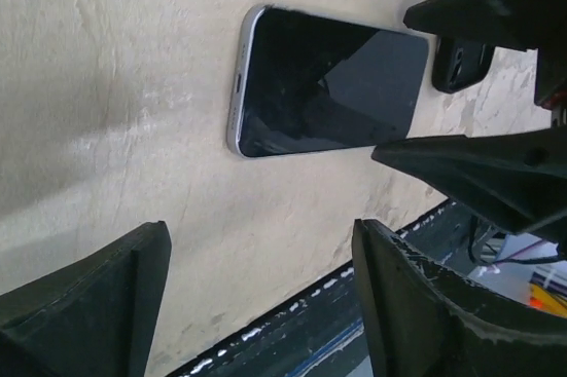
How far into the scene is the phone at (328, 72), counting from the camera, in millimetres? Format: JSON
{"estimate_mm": 231}
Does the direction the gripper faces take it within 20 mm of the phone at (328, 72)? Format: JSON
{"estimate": false}
